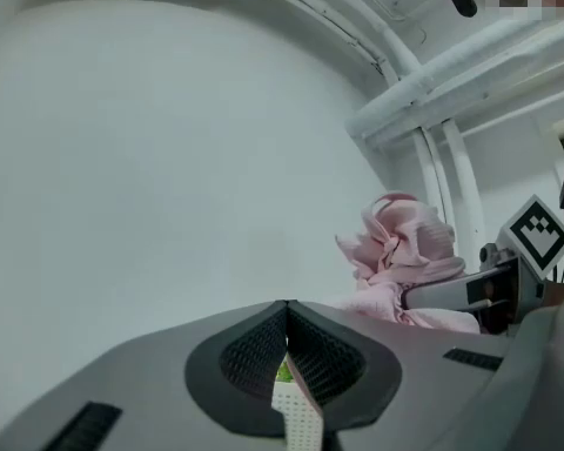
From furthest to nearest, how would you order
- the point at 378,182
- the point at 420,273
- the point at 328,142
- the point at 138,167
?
the point at 378,182, the point at 328,142, the point at 138,167, the point at 420,273

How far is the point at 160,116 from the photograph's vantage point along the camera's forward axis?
47.8cm

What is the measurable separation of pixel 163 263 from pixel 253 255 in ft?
0.882

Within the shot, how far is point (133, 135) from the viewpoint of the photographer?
0.432m

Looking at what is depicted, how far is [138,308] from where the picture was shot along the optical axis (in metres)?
0.387

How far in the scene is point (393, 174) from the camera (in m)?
1.177

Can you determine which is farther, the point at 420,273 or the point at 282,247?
the point at 282,247

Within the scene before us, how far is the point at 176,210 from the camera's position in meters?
0.480

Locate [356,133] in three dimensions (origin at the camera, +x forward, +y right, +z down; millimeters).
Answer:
(962, 461, -568)

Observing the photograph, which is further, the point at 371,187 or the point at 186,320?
the point at 371,187

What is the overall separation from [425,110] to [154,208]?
1.311 m

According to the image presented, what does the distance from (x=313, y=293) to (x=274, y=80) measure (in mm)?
1031

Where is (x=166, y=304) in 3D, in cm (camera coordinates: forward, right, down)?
(42.6, -32.0, 22.4)

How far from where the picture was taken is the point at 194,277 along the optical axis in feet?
1.563

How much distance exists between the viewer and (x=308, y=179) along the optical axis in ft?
2.433

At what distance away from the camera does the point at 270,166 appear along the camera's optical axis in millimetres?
660

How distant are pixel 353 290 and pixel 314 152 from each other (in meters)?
0.676

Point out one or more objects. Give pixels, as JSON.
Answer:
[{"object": "garment", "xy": [404, 254]}, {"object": "perforated basket wall", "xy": [296, 429]}]
